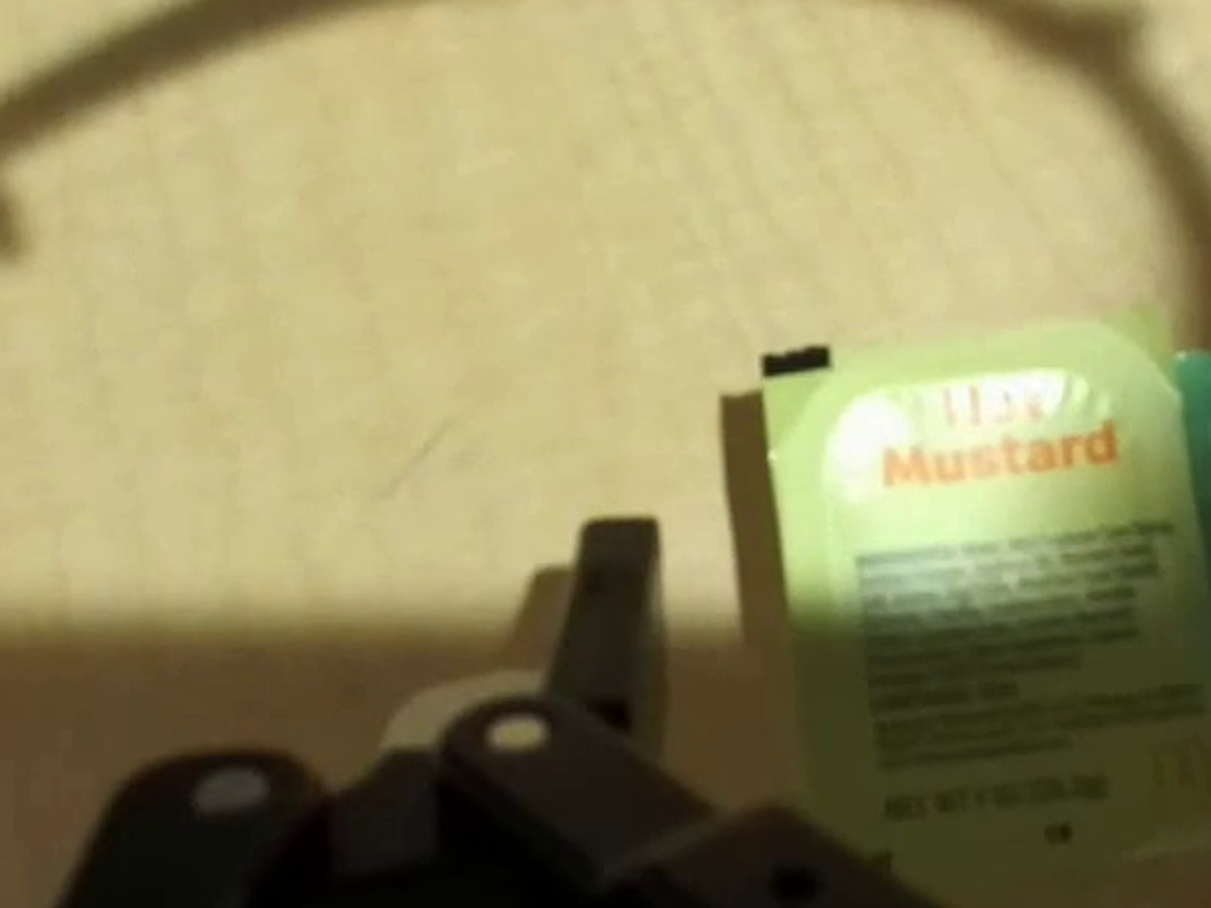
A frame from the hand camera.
Not the length, the width: how wide is the yellow-green Hot Mustard packet near column 979, row 460? I'd say 46 mm.
